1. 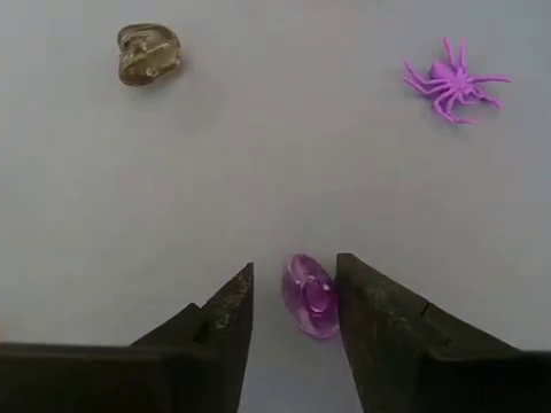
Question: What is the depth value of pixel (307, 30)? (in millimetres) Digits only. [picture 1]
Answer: 137

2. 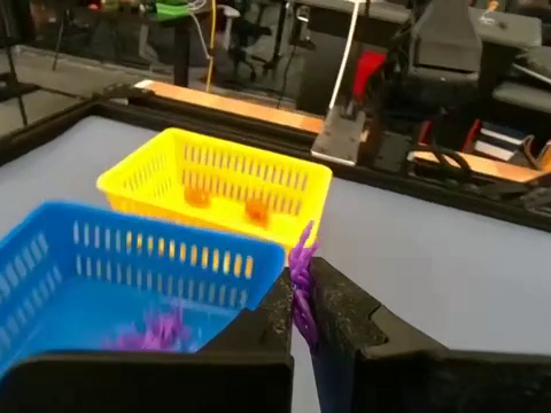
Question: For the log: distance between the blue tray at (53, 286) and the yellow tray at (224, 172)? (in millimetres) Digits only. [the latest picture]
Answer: 167

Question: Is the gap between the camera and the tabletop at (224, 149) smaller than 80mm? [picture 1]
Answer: no

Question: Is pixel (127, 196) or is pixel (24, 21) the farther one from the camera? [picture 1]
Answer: pixel (24, 21)

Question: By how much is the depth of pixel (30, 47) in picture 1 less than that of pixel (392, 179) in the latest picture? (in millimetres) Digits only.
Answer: 274

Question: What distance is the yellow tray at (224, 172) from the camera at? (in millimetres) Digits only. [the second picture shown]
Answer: 337

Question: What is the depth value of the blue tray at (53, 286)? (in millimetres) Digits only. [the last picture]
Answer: 223

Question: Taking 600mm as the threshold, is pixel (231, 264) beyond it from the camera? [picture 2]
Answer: no

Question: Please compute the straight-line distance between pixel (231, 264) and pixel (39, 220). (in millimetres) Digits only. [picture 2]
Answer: 117

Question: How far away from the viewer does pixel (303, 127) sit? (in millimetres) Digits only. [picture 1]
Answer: 125

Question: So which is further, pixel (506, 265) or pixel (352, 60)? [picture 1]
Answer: pixel (352, 60)

